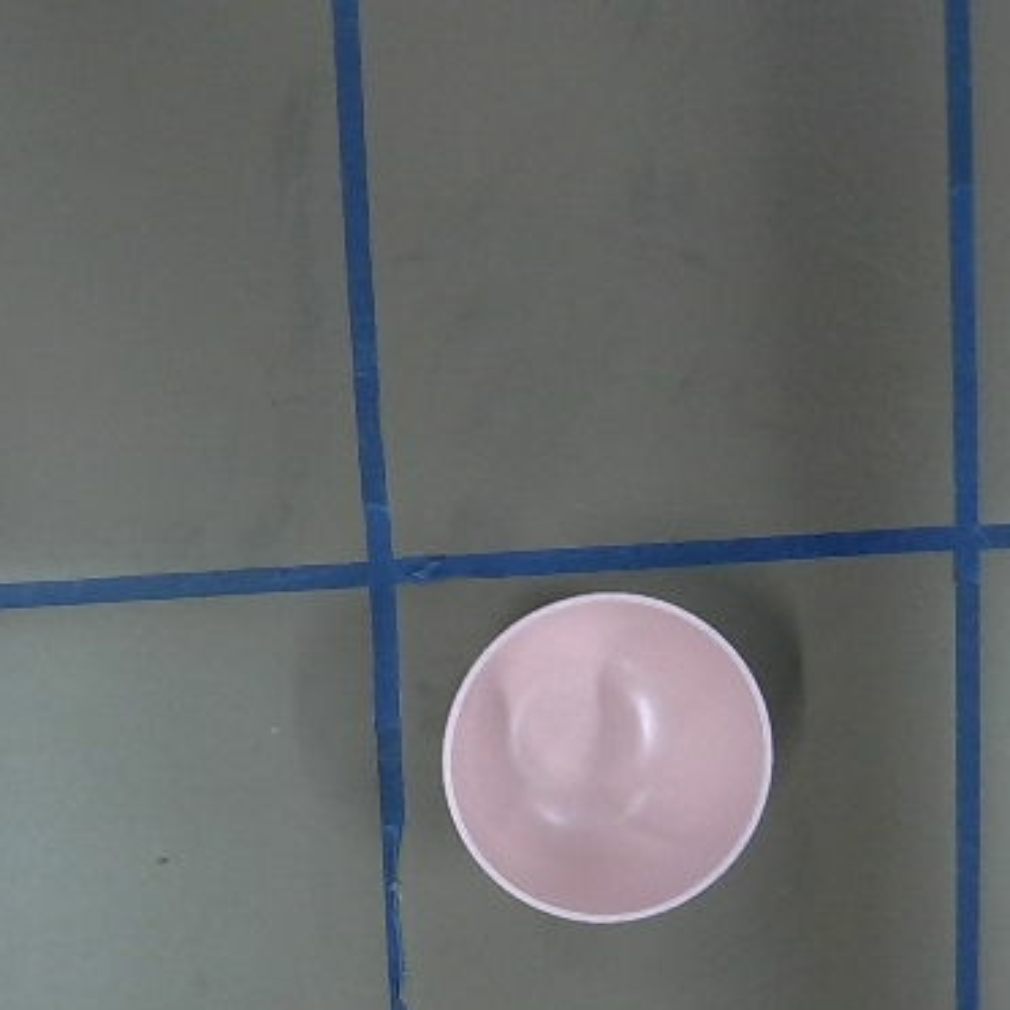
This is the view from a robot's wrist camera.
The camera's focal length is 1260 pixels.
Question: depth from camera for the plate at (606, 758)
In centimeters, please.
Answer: 50.7 cm

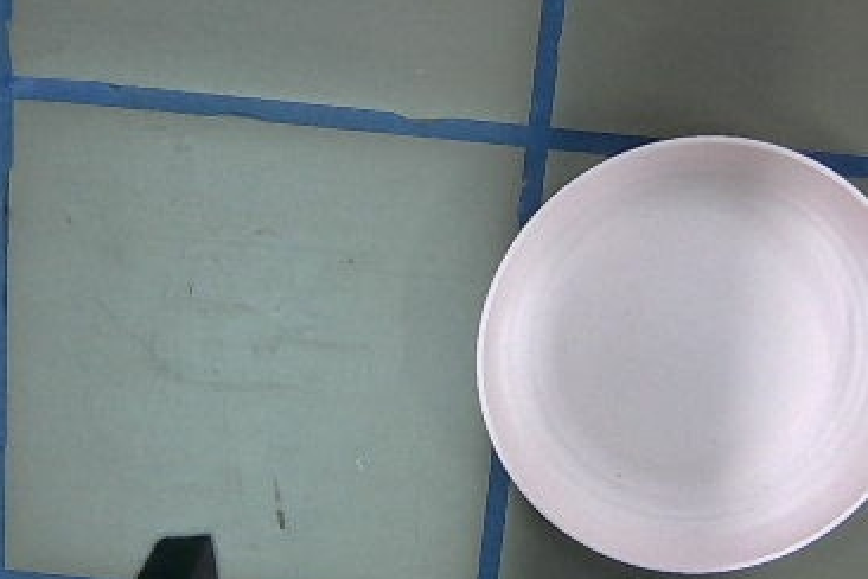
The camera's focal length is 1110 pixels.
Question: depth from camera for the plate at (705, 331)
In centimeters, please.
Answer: 50.4 cm

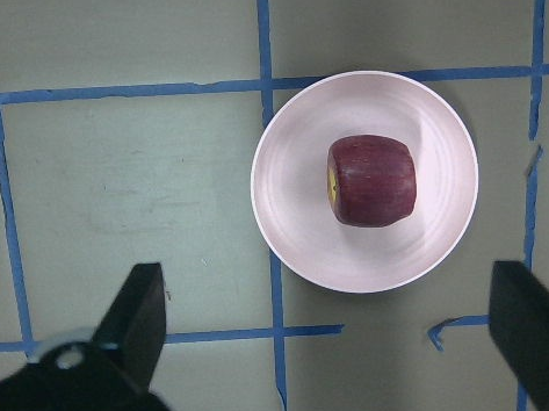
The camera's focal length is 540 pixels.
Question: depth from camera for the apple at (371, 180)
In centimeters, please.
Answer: 41.2 cm

